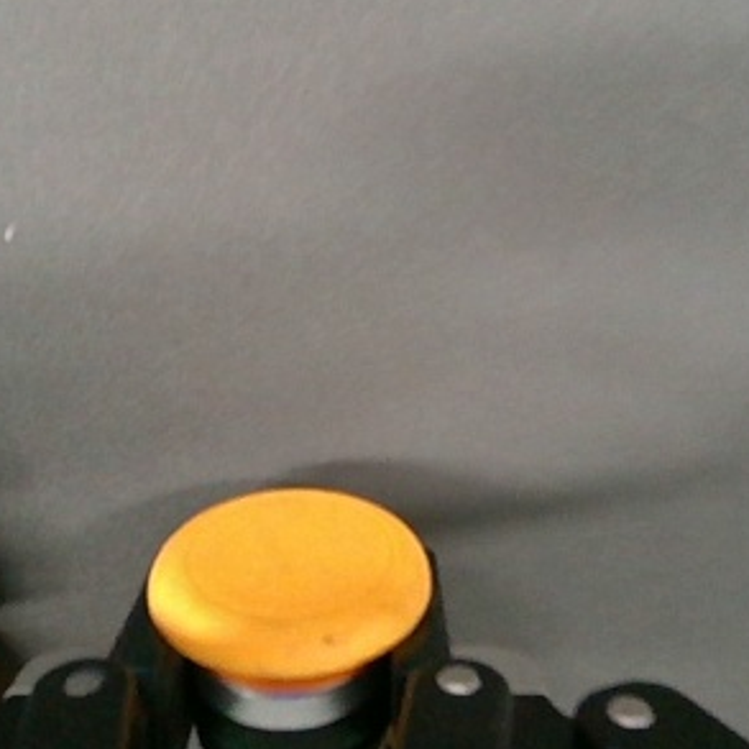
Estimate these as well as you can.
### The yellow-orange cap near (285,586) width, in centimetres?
~3.8 centimetres

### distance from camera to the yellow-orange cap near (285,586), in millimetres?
~131 millimetres

